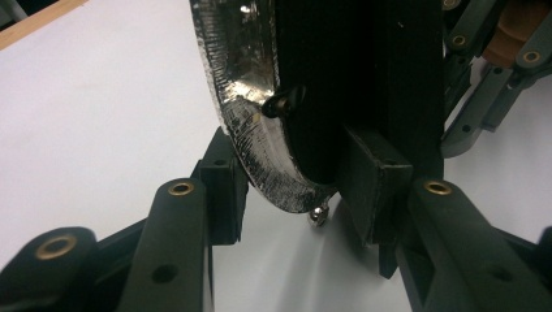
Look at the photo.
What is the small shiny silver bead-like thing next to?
It is next to the bottom of the curved, shiny edge of the dark item.

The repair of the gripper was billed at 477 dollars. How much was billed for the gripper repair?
477 dollars

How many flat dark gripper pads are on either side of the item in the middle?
There are two gripper pads.

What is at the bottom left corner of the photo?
Part of a dark gripper finger

nearer the camera? pixel x=94, y=195 or the spot seen at x=337, y=78
The spot seen at x=337, y=78.

